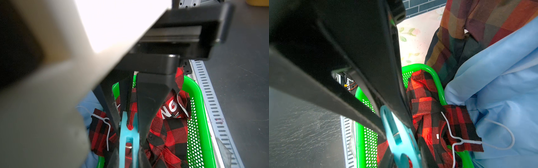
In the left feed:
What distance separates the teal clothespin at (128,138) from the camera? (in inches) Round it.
Maybe 3 in.
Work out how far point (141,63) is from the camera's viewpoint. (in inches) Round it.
Approximately 2 in.
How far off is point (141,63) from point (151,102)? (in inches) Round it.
I get 1 in.
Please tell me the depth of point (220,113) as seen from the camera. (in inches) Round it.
Roughly 13 in.
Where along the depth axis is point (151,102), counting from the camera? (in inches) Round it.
Estimated at 3 in.
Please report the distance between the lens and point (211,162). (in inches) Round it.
9 in or so.
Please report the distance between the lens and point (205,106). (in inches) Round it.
Point (205,106) sits about 14 in away.
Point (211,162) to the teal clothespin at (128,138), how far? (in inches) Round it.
It comes to 10 in.
